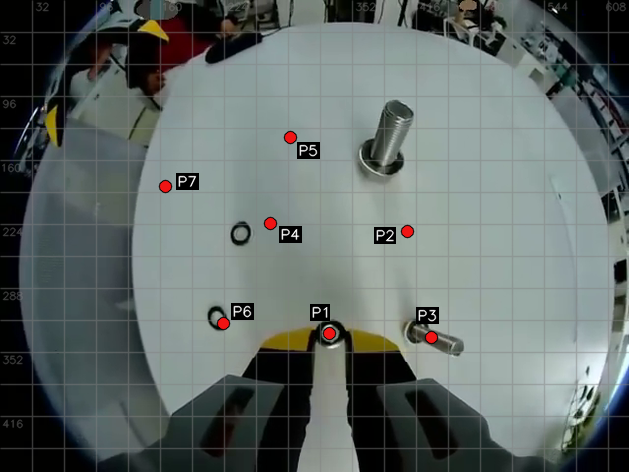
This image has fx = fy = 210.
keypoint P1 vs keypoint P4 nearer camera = keypoint P1
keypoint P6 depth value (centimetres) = 13.7
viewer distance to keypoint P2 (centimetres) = 14.9
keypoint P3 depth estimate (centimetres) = 9.5
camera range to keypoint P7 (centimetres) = 16.8
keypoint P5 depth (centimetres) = 17.3
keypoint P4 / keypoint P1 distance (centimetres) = 8.9
